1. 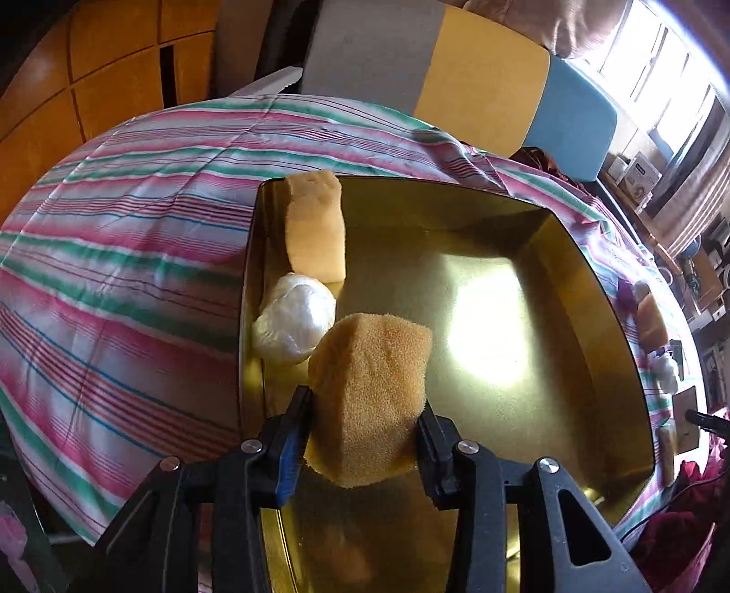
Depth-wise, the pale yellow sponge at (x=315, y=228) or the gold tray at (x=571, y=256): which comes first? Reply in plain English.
The pale yellow sponge sits closer.

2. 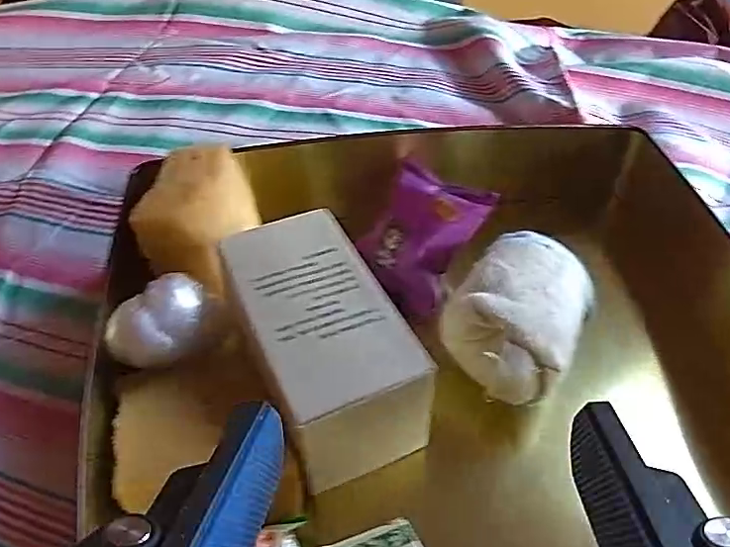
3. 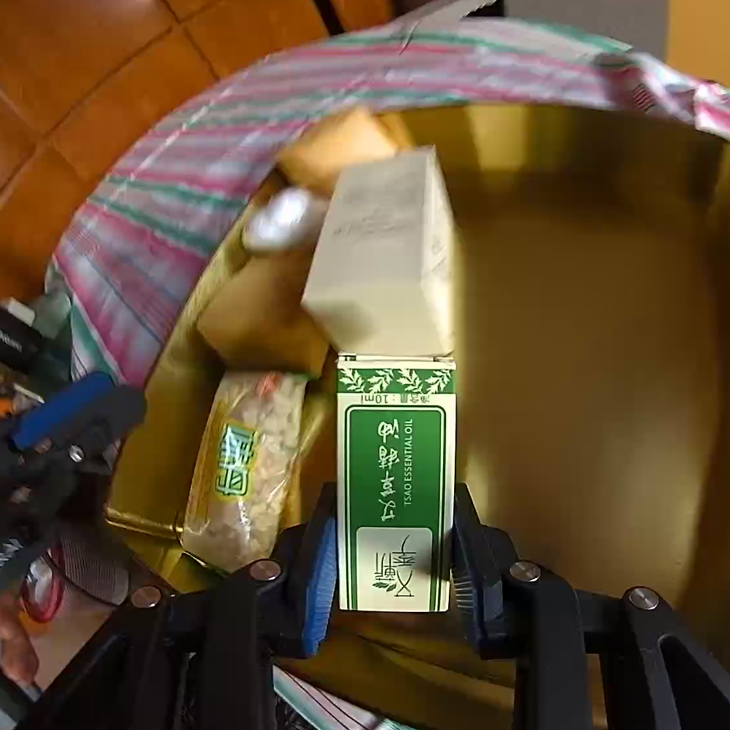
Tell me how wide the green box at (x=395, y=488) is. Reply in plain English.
roughly 0.030 m

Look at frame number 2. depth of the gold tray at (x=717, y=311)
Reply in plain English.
0.274 m, roughly.

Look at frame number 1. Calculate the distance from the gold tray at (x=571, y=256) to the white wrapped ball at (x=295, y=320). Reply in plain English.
My estimate is 0.252 m.

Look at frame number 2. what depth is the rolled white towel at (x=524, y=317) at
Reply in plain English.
Looks like 0.233 m.

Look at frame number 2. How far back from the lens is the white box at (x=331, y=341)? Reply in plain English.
Looks like 0.203 m.

